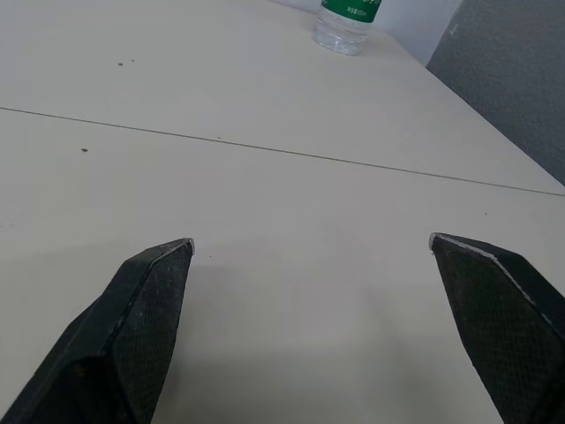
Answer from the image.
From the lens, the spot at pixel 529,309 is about 63mm away.
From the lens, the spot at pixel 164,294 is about 80mm away.
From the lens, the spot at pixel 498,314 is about 72mm away.
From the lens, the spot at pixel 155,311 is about 74mm away.
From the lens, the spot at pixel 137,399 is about 65mm away.
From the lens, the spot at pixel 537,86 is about 485mm away.
